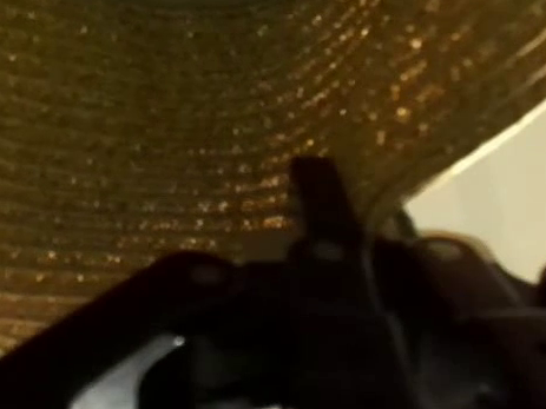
Q1. The spot at pixel 363,154 is how far from the camera in mm?
A1. Depth: 159 mm.

Q2. How far would I have to move to get from the spot at pixel 523,374 to the spot at pixel 244,88 in a straight line in mm?
A2. Close to 83 mm.

Q3. Depth-wise, how much farther is the spot at pixel 274,266 than the spot at pixel 523,374 in mm?
A3. by 36 mm

Q4. How far does the camera sit from the spot at pixel 447,21 in mm?
A4. Somewhere near 156 mm.

Q5. distance from the spot at pixel 76,377 to the spot at pixel 447,21 in mm?
A5. They're about 94 mm apart.

